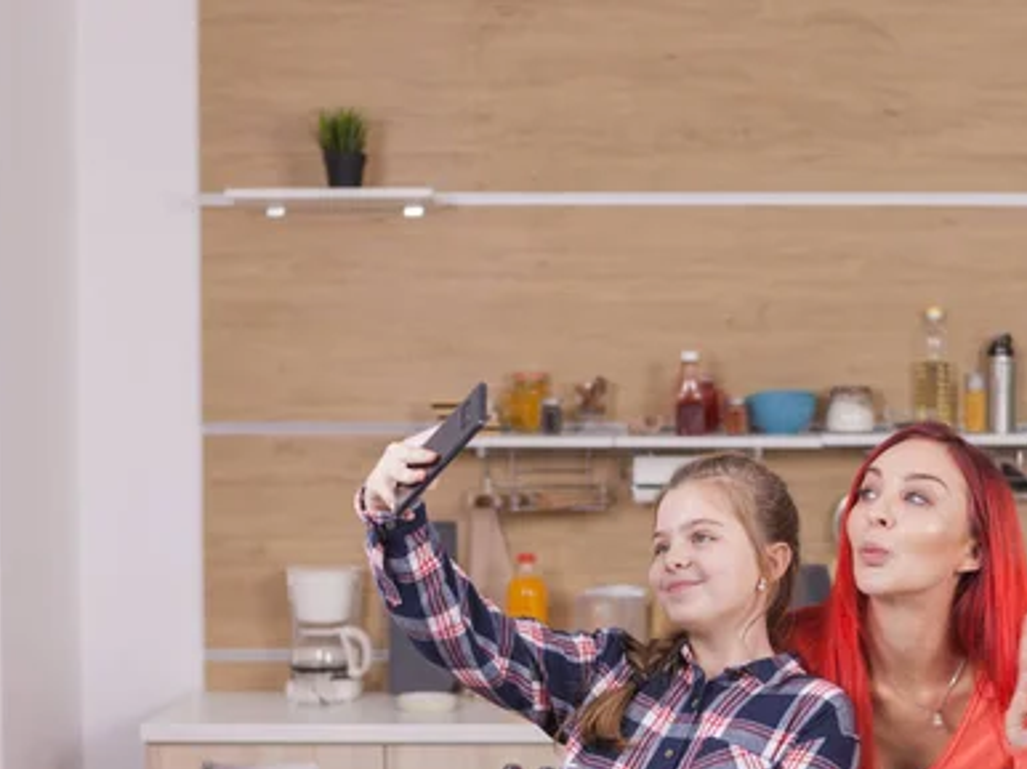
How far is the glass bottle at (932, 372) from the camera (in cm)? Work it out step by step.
Endpoints: (934, 305), (934, 421)
Real size ≈ 24.8 cm
Apparent size = 421 - 305 = 116 px
Focal length ≈ 2210 px
Depth = focal length * real size / apparent size = 2210 * 24.8 / 116 = 472.5 cm
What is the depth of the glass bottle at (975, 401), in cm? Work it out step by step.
Endpoints: (974, 370), (974, 432)
Real size ≈ 13.3 cm
Apparent size = 432 - 370 = 62 px
Depth = focal length * real size / apparent size = 2210 * 13.3 / 62 = 474.1 cm
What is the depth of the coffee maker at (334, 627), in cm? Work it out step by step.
Endpoints: (329, 566), (329, 704)
Real size ≈ 29.0 cm
Apparent size = 704 - 566 = 138 px
Depth = focal length * real size / apparent size = 2210 * 29.0 / 138 = 464.4 cm
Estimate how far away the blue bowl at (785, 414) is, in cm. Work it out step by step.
Endpoints: (746, 411), (816, 411)
Real size ≈ 14.9 cm
Apparent size = 816 - 746 = 70 px
Depth = focal length * real size / apparent size = 2210 * 14.9 / 70 = 470.4 cm
